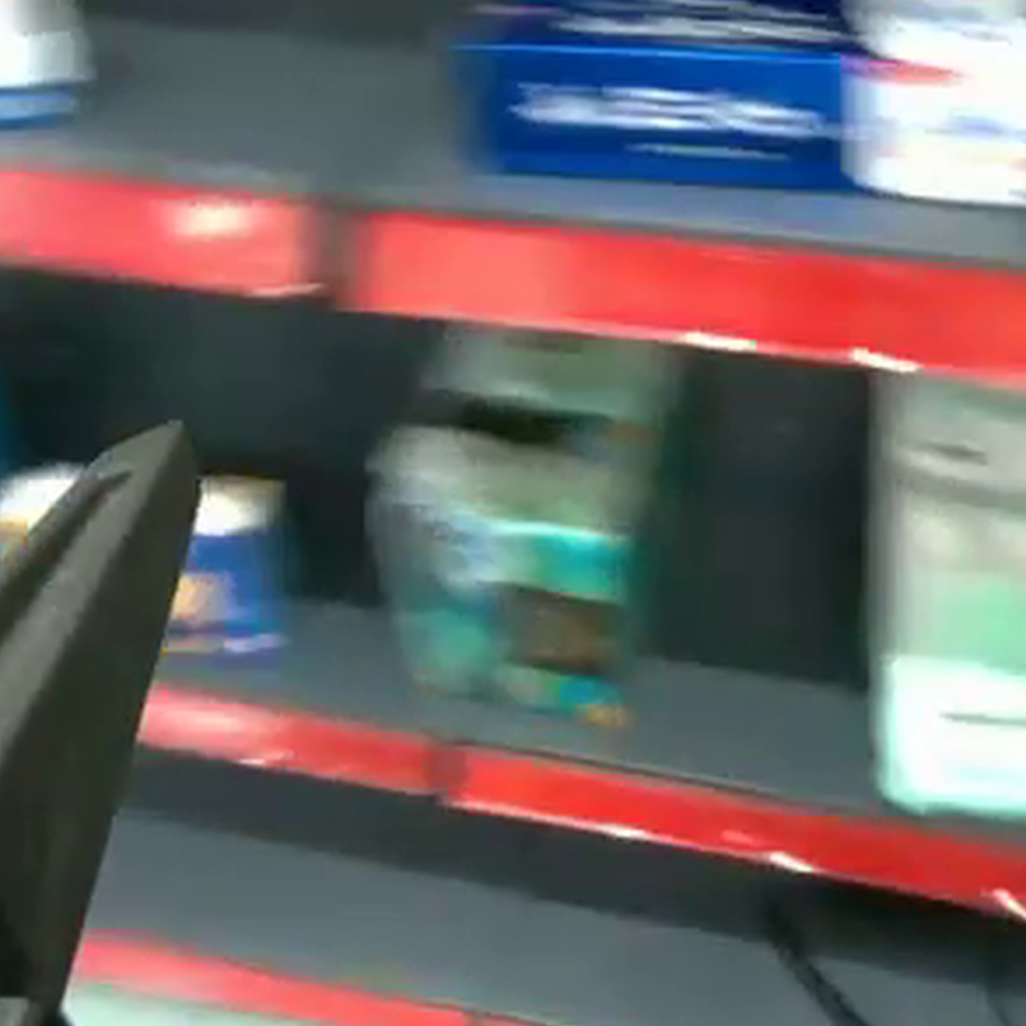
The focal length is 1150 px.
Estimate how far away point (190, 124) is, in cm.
50.5
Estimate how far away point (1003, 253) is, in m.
0.43
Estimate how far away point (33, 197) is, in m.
0.49
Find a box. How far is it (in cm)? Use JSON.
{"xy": [527, 453], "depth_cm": 64.6}
